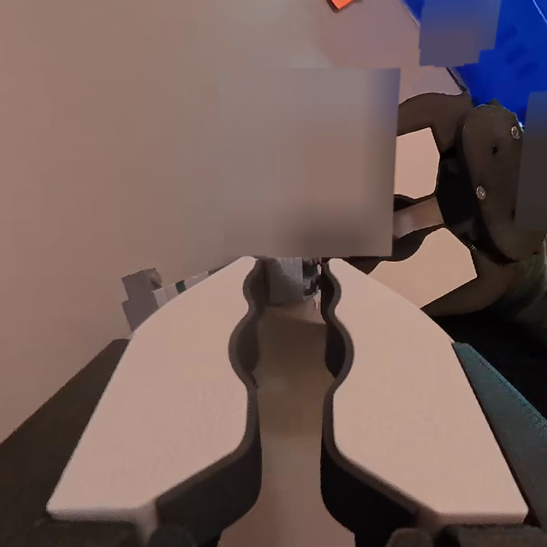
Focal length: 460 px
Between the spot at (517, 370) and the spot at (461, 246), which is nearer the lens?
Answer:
It's the spot at (461, 246).
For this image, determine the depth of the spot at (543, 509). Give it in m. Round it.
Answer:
Close to 0.06 meters.
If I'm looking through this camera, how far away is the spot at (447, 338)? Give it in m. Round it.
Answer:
Looks like 0.09 meters.
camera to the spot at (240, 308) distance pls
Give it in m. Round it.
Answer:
Looks like 0.10 meters.
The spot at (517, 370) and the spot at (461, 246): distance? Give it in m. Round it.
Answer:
They're about 0.21 meters apart.
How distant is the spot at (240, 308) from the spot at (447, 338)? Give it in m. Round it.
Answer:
Approximately 0.05 meters.
